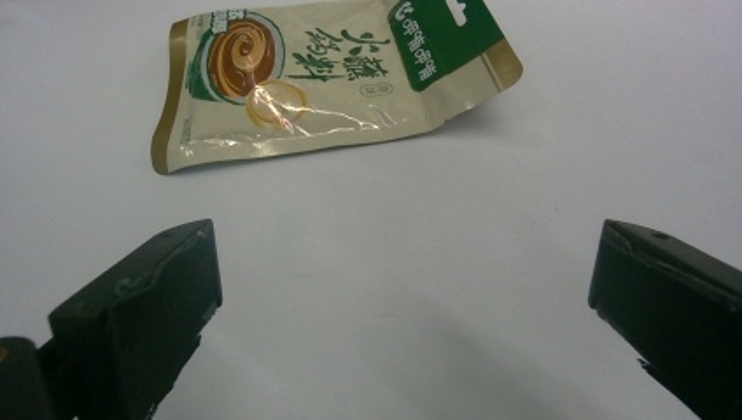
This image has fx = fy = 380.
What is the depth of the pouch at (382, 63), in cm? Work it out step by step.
Real span ≈ 17.9 cm
Edge pixels: (166, 95), (509, 45)
Span in the image = √((509 − 166)² + (95 − 45)²) = 347 px
Depth = focal length × real span / span in the image = 380 × 17.9 / 347 = 19.6 cm
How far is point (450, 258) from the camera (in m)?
0.15
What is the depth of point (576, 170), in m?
0.17
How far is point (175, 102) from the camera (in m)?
0.20
